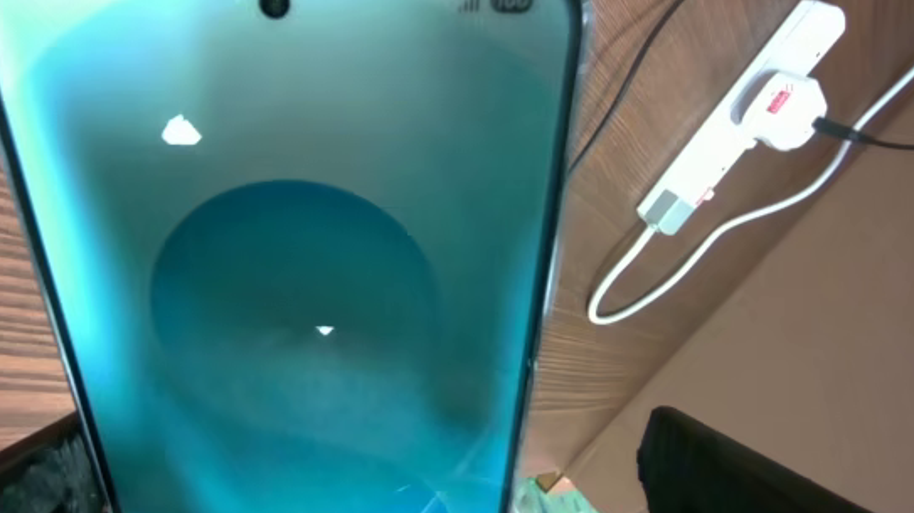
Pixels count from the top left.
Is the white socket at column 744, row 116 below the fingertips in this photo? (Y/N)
N
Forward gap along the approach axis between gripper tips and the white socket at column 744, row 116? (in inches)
13.7 inches
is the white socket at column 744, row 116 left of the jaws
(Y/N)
N
